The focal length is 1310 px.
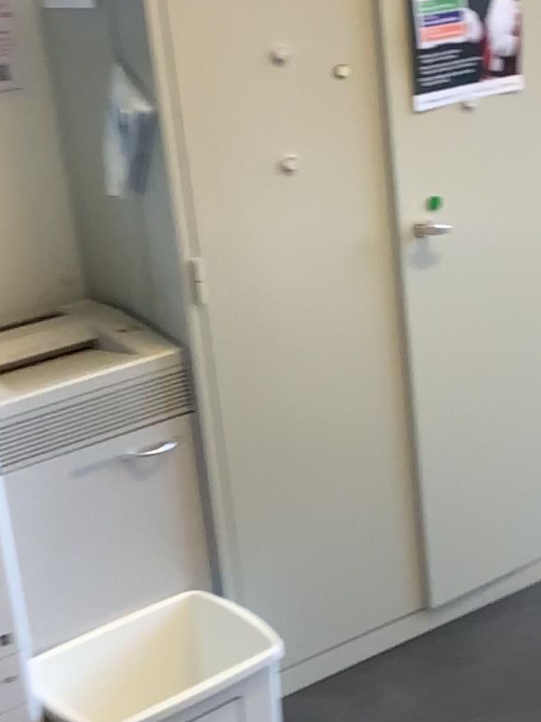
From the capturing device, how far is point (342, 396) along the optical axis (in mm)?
2779

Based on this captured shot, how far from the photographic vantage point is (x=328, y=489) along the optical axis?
9.24ft

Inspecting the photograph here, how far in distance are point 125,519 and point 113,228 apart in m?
0.61

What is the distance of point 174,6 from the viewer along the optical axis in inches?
93.7

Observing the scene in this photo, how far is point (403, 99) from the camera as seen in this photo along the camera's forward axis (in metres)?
2.66

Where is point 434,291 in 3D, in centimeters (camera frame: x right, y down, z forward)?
(36, -15, 282)

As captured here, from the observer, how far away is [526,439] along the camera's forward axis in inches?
121

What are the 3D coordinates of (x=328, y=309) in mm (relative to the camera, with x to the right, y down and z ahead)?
(123, -107, 2712)

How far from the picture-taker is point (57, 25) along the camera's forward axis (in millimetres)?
2761

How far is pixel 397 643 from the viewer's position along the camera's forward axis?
2984mm

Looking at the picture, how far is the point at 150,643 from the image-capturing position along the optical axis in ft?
8.67

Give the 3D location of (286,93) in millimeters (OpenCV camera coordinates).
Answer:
(30, -524, 2536)

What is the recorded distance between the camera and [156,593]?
105 inches
